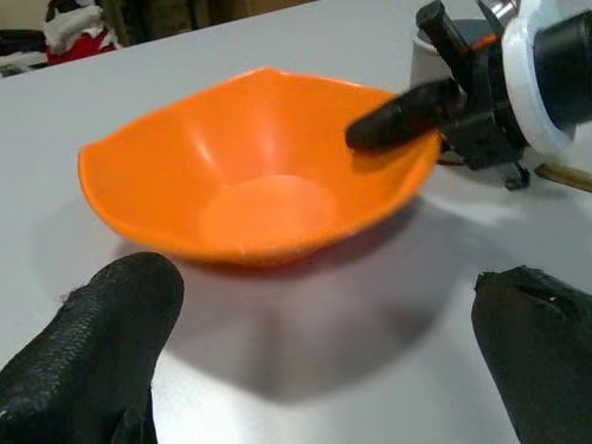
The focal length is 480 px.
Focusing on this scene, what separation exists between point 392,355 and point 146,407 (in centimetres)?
16.6

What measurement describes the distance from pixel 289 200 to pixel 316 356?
124mm

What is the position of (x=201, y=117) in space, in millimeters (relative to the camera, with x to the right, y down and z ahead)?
(-66, -73, 342)

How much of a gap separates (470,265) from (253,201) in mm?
142

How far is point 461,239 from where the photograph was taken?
29.2 cm

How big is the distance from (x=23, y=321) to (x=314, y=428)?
167mm

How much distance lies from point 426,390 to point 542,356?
0.146 m

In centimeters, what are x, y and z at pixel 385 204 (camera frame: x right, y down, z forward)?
(4.0, -0.8, 22.1)

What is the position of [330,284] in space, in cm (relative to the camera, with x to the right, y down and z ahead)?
(1.9, 3.5, 26.6)

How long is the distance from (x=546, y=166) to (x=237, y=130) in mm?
220

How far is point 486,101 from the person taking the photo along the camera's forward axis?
229mm

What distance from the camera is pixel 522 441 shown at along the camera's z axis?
0.084m

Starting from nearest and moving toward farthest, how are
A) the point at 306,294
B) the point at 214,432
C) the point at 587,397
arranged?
the point at 587,397
the point at 214,432
the point at 306,294

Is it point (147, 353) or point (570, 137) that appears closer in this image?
point (147, 353)

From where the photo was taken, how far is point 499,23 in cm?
25.8

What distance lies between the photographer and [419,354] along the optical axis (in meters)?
0.228

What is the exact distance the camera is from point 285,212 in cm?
31.4

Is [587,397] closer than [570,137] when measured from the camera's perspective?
Yes

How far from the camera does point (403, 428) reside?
0.654ft

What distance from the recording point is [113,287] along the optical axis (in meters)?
0.078

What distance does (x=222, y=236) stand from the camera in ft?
0.985

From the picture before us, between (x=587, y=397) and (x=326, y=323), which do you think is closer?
(x=587, y=397)

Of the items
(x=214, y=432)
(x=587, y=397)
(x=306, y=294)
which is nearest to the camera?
(x=587, y=397)
